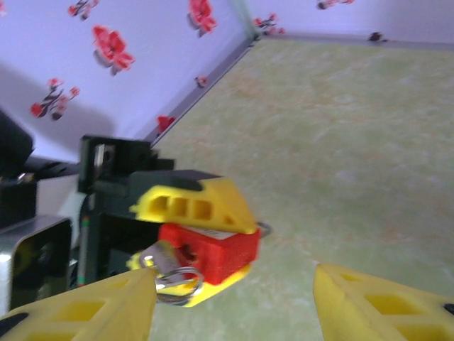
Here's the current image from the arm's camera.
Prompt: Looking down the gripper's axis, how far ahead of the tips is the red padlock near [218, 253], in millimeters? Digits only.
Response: 31

